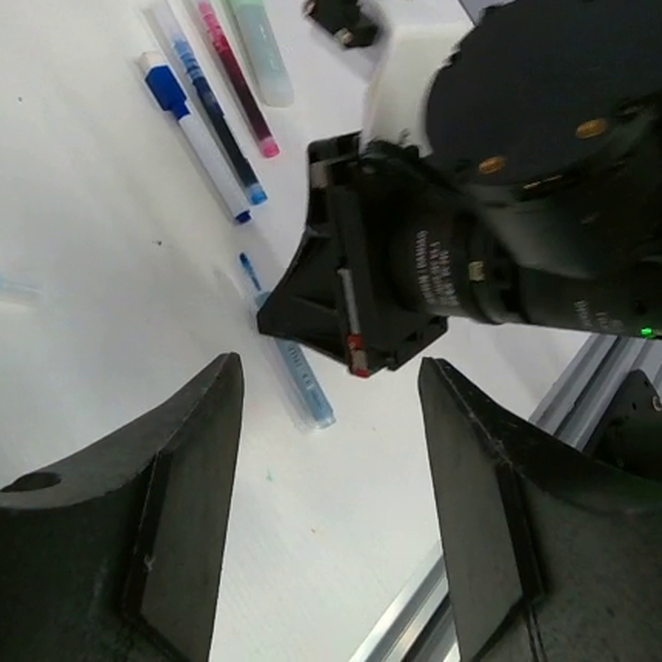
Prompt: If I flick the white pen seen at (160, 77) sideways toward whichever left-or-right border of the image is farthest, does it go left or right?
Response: right

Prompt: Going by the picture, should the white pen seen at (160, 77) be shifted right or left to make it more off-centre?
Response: left

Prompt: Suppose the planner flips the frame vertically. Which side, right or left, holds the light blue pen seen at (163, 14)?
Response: left

